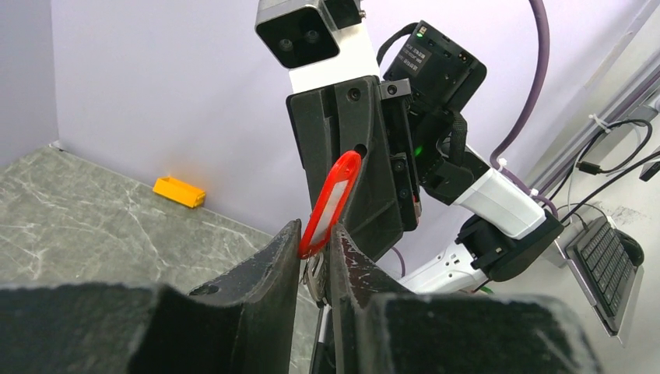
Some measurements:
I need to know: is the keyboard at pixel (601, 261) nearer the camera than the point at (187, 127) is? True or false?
true
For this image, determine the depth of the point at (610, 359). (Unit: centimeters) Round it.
120
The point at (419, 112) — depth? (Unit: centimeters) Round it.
27
